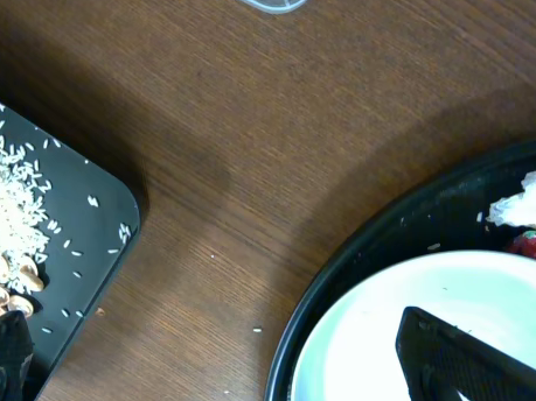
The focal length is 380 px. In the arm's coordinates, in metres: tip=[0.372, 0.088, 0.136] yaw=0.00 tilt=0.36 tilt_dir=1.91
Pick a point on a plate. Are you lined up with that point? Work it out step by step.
Plate: pixel (502, 295)
Spot straight below the gripper: (244, 222)
Gap right in the picture ≈ 0.150 m
Gap up in the picture ≈ -0.036 m
Picture right, in the arm's axes = (cos(yaw), sin(yaw)) = (cos(0.00), sin(0.00)) = (1.000, 0.000)
Picture up, in the arm's axes = (-sin(yaw), cos(yaw)) = (0.000, 1.000)
Move = gap right * picture right + gap up * picture up = 0.150 * (1.000, 0.000) + (-0.036) * (0.000, 1.000) = (0.150, -0.036) m
Goal = tip + move = (0.372, 0.088) + (0.150, -0.036) = (0.522, 0.052) m
Length of the move = sqrt(0.150^2 + (-0.036)^2) = 0.154 m
Lined up (within 0.02 m)? 0.154 >= 0.02, so no
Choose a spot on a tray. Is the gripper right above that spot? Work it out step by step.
Tray: pixel (427, 219)
Spot straight below the gripper: (244, 222)
Gap right in the picture ≈ 0.106 m
Gap up in the picture ≈ 0.007 m
Picture right, in the arm's axes = (cos(yaw), sin(yaw)) = (cos(0.00), sin(0.00)) = (1.000, 0.000)
Picture up, in the arm's axes = (-sin(yaw), cos(yaw)) = (0.000, 1.000)
Move = gap right * picture right + gap up * picture up = 0.106 * (1.000, 0.000) + 0.007 * (0.000, 1.000) = (0.106, 0.007) m
Goal = tip + move = (0.372, 0.088) + (0.106, 0.007) = (0.478, 0.095) m
Length of the move = sqrt(0.106^2 + 0.007^2) = 0.106 m
Lined up (within 0.02 m)? 0.106 >= 0.02, so no
